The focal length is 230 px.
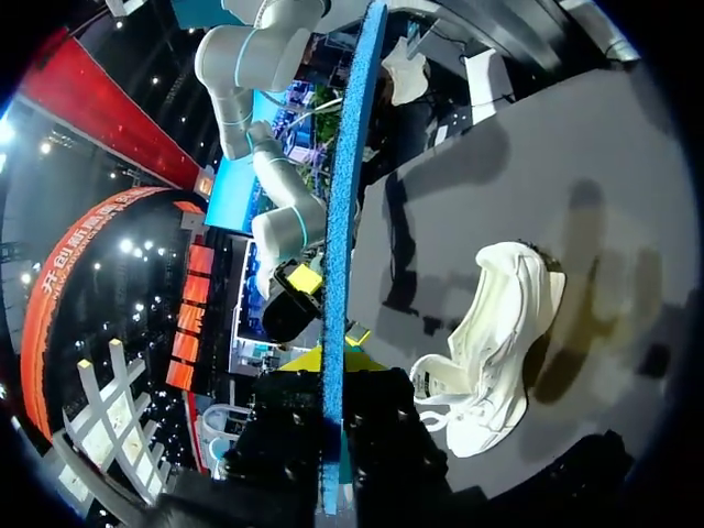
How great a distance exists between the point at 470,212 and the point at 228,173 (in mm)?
2288

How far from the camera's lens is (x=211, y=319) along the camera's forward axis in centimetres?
546.1

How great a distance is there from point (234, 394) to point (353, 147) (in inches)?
288.44

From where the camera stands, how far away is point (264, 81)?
0.28m

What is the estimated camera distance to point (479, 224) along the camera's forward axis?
35.7 centimetres

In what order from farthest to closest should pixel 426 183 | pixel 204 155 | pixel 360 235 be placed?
pixel 204 155 → pixel 360 235 → pixel 426 183

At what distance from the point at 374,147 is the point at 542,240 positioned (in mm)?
3390

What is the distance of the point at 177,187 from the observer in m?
4.49

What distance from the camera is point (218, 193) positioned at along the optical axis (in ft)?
6.60

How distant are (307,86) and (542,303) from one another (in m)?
3.04

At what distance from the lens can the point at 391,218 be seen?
721 millimetres

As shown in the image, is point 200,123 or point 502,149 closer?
point 502,149

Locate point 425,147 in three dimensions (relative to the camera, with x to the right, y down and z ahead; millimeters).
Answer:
(746, -1061, 1868)

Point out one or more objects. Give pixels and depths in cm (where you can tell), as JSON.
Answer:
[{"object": "insole", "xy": [350, 198], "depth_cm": 6.3}, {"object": "shoe", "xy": [495, 342]}]

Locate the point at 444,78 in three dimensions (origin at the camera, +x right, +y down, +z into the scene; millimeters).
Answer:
(923, -1690, 1479)

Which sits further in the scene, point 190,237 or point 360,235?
point 190,237

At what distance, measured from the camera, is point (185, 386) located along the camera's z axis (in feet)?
16.25

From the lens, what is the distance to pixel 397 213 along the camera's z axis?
2.238 feet
